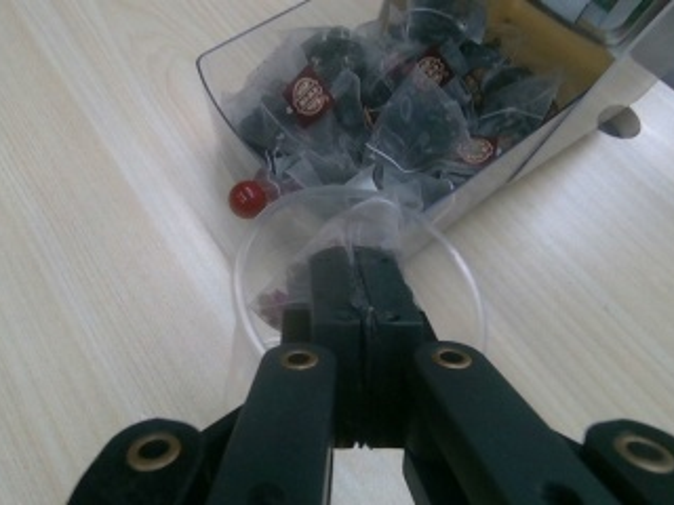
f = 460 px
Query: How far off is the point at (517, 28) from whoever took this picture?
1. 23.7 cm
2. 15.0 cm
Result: 1.
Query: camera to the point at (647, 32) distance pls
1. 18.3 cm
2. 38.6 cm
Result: 1.
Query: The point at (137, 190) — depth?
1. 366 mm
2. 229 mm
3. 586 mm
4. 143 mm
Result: 2.
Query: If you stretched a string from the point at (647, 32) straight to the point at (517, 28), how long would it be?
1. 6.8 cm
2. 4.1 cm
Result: 1.
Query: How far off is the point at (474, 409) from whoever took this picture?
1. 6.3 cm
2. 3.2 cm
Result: 1.
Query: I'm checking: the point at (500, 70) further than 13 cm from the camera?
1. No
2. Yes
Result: 2.
